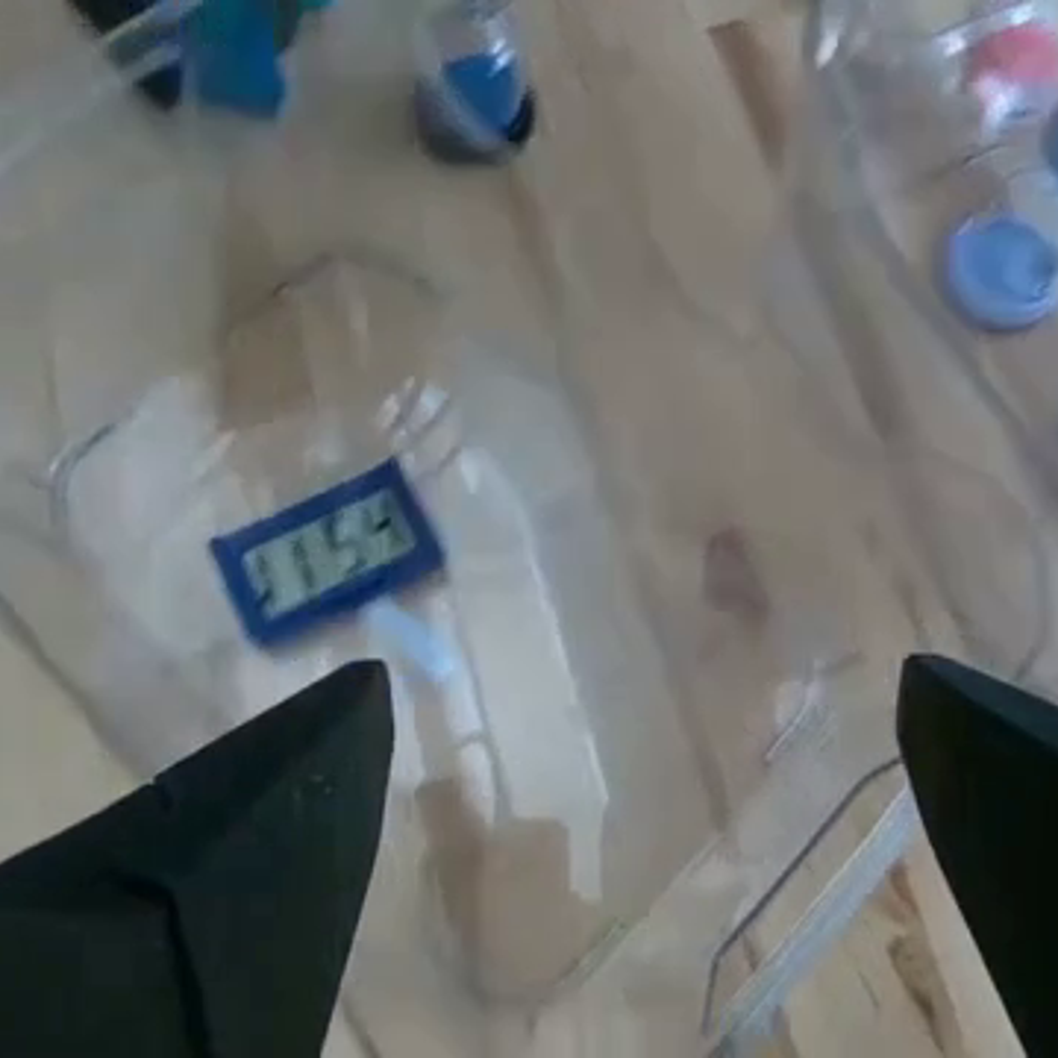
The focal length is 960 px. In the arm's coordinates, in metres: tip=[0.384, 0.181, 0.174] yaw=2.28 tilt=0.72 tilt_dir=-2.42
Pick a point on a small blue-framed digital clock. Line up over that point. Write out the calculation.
Small blue-framed digital clock: pixel (351, 545)
Spot straight below the gripper: (616, 811)
Error right in the image ≈ -0.079 m
Error up in the image ≈ 0.074 m
Image right, in the arm's axes = (cos(yaw), sin(yaw)) = (cos(2.28), sin(2.28)) = (-0.651, 0.759)
Image up, in the arm's axes = (-sin(yaw), cos(yaw)) = (-0.759, -0.651)
Move = error right · image right + error up · image up = -0.079 · (-0.651, 0.759) + 0.074 · (-0.759, -0.651) = (-0.005, -0.108) m
New position = tip + move = (0.384, 0.181) + (-0.005, -0.108) = (0.379, 0.073) m
Length of the move = √((-0.005)² + (-0.108)²) = 0.108 m
Lined up before moving (within 0.02 m)? 0.108 ≥ 0.02, so no
